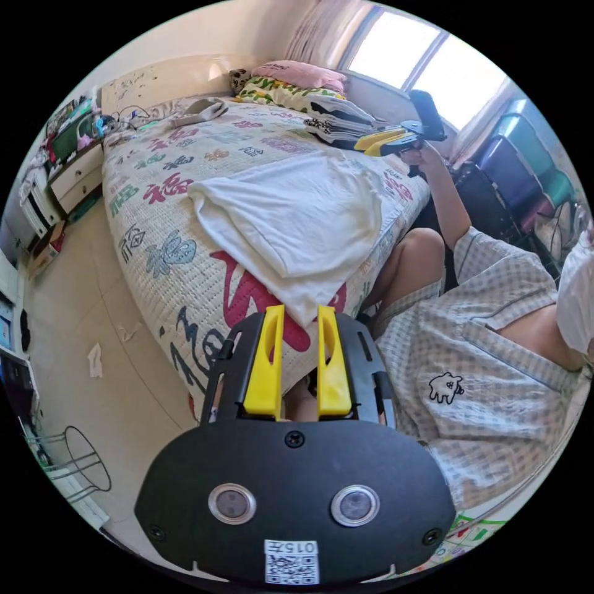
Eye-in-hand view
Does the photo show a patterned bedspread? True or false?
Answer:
true
